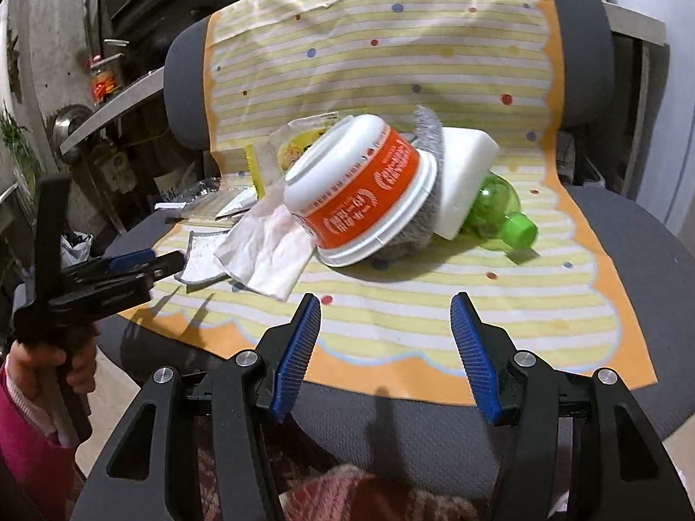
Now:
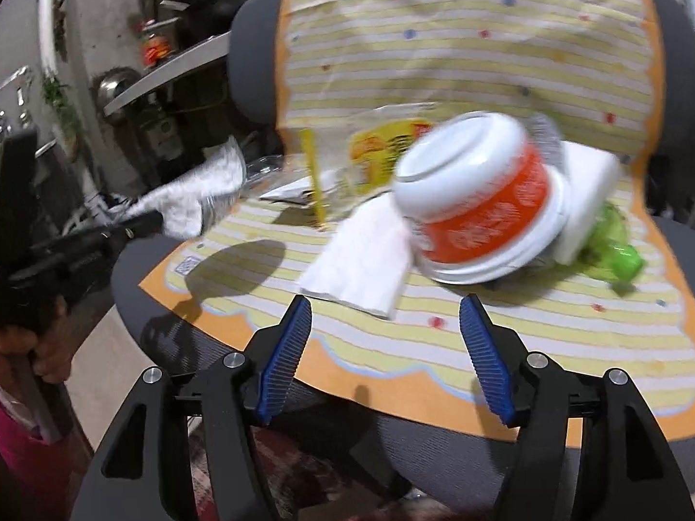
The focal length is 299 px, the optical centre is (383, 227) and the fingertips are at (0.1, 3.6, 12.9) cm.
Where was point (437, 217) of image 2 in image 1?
[310, 209]
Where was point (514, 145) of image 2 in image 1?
[372, 138]
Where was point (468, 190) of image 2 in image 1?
[331, 183]
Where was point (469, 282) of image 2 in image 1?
[350, 262]
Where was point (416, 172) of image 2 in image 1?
[294, 174]
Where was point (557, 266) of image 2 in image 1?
[442, 241]
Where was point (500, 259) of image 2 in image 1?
[370, 239]
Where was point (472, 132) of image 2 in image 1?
[336, 133]
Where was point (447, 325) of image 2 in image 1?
[336, 301]
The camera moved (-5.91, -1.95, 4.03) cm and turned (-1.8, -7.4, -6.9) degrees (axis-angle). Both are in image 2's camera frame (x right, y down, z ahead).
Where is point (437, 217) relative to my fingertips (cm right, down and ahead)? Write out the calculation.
In image 1: (310, 209)
Lens distortion: small
With the camera's turn undone = (310, 209) rotated by (1.8, 7.4, 6.9) degrees = (353, 194)
Shift in x = 353 - 437 = -84 px
Pixels from centre = 353 - 383 = -30 px
Depth = (focal length · move right - pixels from centre · move ahead) / shift = (299 · (-5.91) - (-30) · 4.03) / (-84) = (-1767.09 - (-120.9)) / (-84) = -1646.19 / (-84) = 19.6 cm
Right of the camera = (x - centre x) · depth / focal length = (437 - 383) · 19.6 / 299 = 3.5 cm
Down from the camera = (y - centre y) · depth / focal length = (217 - 227) · 19.6 / 299 = -0.7 cm
From the fingertips = (right, down, depth) - fingertips = (3.5, -0.7, 19.6) - (0.1, 3.6, 12.9) = (3.4, -4.3, 6.7) cm
Between the fingers? no
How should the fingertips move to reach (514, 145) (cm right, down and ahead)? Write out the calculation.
In image 1: (372, 138)
Lens distortion: too large to triangulate
Estimated depth ≈ 17.8 cm
Right of the camera ≈ 8.6 cm
Down from the camera ≈ -5.4 cm
From the fingertips = (right, down, depth) - fingertips = (8.6, -5.4, 17.8) - (0.1, 3.6, 12.9) = (8.5, -9.0, 4.9) cm
Between the fingers? no
